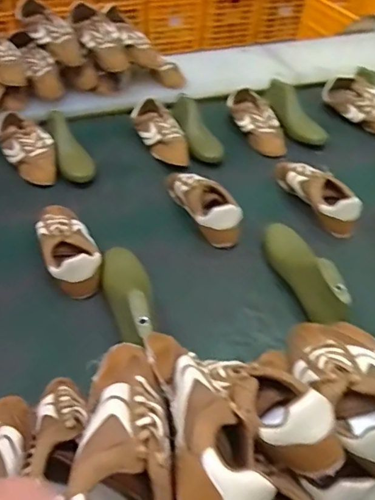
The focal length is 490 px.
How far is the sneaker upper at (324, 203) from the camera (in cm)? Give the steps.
Edge pixels: (278, 162), (352, 233)
Physical size ~ 21.5 cm
Size in pixels = sqrt((352 - 278)**2 + (233 - 162)**2) = 103 px
Distance = focal length * physical size / size in pixels = 490 * 21.5 / 103 = 102.3 cm
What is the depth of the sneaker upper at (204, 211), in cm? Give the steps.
Edge pixels: (173, 172), (234, 246)
Physical size ~ 19.3 cm
Size in pixels = sqrt((234 - 173)**2 + (246 - 172)**2) = 96 px
Distance = focal length * physical size / size in pixels = 490 * 19.3 / 96 = 98.5 cm
